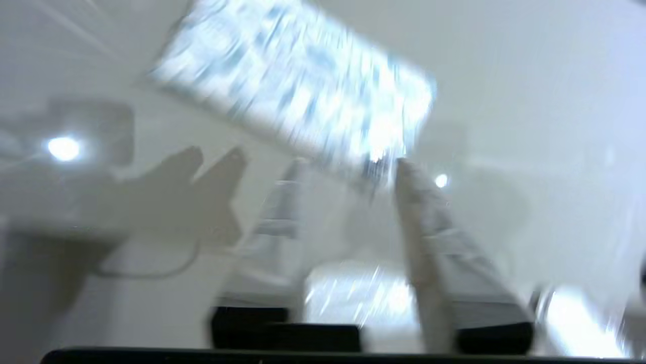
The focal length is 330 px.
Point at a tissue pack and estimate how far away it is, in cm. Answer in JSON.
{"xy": [298, 86], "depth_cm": 36.7}
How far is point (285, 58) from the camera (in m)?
0.36
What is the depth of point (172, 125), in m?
0.34
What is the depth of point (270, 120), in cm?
36.5
